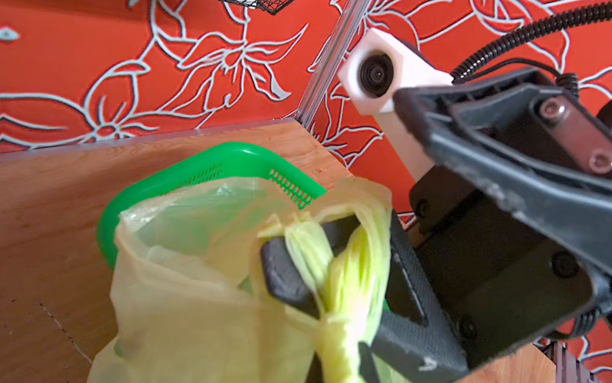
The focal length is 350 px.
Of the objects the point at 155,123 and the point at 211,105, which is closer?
the point at 155,123

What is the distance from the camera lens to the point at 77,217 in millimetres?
439

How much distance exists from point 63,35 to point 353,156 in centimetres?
58.5

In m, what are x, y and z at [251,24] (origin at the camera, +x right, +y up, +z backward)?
(-0.092, 0.274, -0.605)

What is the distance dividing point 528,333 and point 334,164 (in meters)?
0.667

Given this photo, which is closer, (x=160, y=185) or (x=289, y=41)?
(x=160, y=185)

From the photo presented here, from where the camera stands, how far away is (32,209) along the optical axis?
0.423 meters

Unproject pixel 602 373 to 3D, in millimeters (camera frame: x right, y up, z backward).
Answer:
(555, -318, -617)

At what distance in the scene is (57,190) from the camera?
1.485 feet

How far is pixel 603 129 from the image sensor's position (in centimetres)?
9.1

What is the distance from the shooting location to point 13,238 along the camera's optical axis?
1.296 ft

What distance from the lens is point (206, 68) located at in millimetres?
602

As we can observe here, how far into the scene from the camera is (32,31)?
16.09 inches

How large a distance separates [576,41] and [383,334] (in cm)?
66.9

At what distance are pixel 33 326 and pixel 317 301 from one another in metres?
0.357

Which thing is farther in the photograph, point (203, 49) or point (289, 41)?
point (289, 41)

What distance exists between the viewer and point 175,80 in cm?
57.6

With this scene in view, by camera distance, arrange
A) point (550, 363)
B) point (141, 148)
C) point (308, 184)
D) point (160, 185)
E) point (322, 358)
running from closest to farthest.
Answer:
point (322, 358), point (160, 185), point (308, 184), point (141, 148), point (550, 363)

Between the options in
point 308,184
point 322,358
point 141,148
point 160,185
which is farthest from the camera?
point 141,148

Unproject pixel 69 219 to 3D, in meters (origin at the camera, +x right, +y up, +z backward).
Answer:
(-0.261, -0.027, -0.432)

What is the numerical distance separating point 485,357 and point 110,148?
538 mm

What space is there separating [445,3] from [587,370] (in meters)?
0.709

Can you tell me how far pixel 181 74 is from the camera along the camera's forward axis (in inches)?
22.68
